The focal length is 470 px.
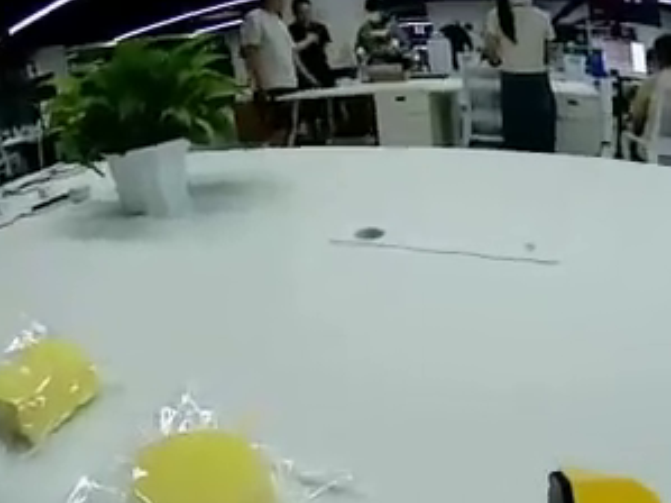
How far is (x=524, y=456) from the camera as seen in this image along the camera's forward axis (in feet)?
0.858

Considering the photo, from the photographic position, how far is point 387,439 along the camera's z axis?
292mm

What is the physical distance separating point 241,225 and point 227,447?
504 millimetres

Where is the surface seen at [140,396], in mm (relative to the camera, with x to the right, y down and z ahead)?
(-156, 118, 346)

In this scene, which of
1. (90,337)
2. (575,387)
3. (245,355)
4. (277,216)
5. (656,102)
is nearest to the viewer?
(575,387)

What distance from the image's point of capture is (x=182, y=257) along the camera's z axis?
2.018 ft

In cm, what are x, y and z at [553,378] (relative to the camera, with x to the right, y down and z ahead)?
(17.0, 9.4, 32.8)

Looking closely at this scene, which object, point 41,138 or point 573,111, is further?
point 41,138

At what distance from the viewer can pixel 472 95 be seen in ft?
9.599

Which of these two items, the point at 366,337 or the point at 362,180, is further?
the point at 362,180

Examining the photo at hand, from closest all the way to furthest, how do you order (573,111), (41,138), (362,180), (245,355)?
(245,355) < (362,180) < (573,111) < (41,138)

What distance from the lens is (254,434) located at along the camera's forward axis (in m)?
0.303

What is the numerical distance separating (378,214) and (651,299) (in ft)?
1.338

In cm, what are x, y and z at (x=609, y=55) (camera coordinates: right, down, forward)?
(191.7, -133.8, 264.3)

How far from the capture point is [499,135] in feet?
9.506

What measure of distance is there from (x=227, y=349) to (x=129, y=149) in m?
0.522

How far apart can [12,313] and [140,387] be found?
0.290 metres

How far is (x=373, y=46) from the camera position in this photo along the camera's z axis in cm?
402.3

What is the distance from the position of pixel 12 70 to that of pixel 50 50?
58.6cm

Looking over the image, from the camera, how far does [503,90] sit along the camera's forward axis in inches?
97.82

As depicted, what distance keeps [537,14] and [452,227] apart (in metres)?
2.278

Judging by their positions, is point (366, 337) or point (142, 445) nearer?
point (142, 445)

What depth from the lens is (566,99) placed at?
261.8cm
